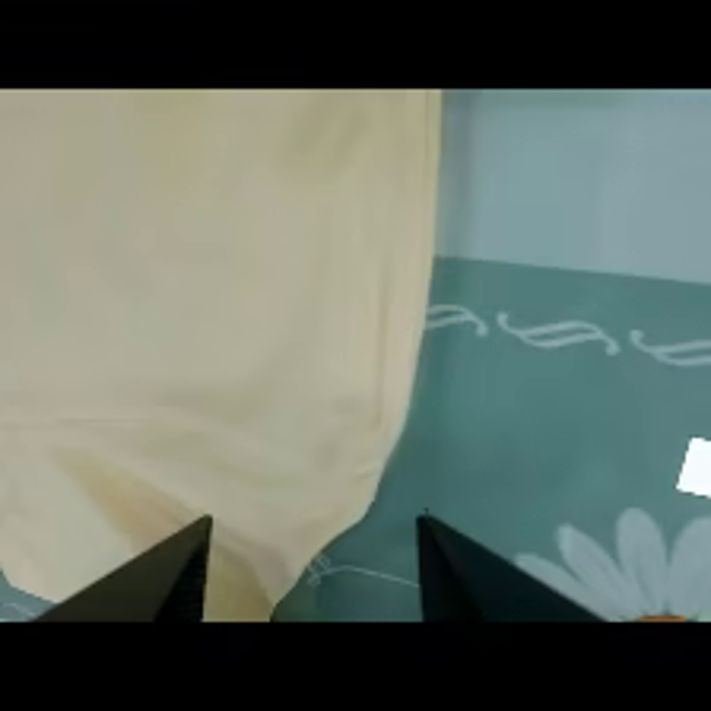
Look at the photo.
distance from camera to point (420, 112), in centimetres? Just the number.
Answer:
19.3
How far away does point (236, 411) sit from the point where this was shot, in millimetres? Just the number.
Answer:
269
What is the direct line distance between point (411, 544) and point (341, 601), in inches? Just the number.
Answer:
1.8
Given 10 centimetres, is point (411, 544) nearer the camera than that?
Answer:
No
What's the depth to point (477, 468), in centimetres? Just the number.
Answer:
24.9
